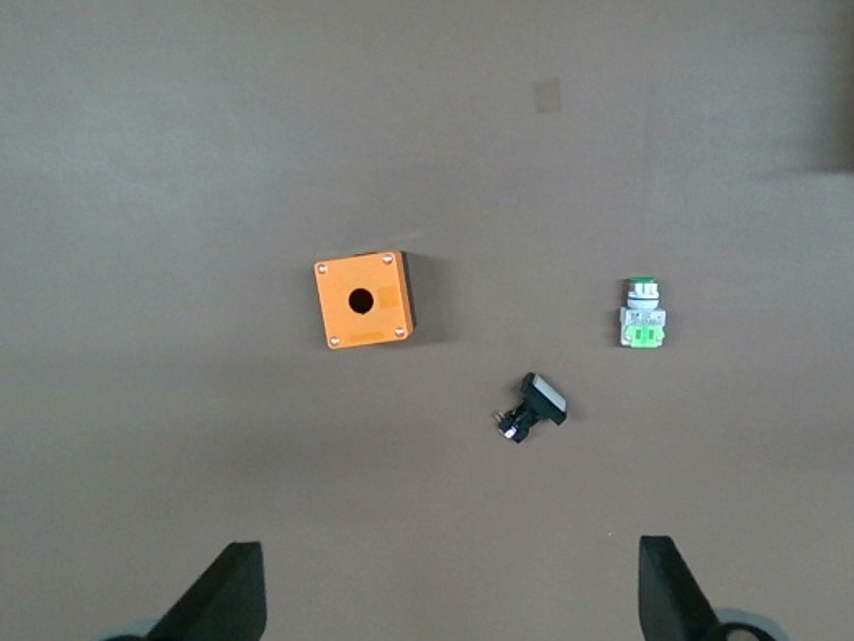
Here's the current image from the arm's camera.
In which direction and by how much should the end effector translate sideways to align with the box at pixel x=363, y=302 (centimeters)? Answer in JSON. Count left as positive.
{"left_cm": 10.6}
Tool frame: the box at pixel x=363, y=302's up/down offset from the tool axis (centimeters)? Answer in JSON. Use signs: + is down.
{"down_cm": -3.7}
What lateral offset do the fingertips have to make up to be aligned with the switch at pixel x=641, y=318 (centimeters)? Answer in JSON. Count left as positive.
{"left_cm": -14.4}
Does the TCP fall short of the box at pixel x=363, y=302 after 90 centimeters along its heading? Answer in JSON.
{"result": false}
In the wrist camera's image, what's the vertical gap between the switch at pixel x=641, y=318 and the gripper's pointing direction (centimeters)? Answer in JSON. Positive means down.
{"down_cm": -2.1}
What's the approach distance from the fingertips to the switch at pixel x=641, y=318 (centimeters)? Answer in JSON.
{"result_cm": 42.3}
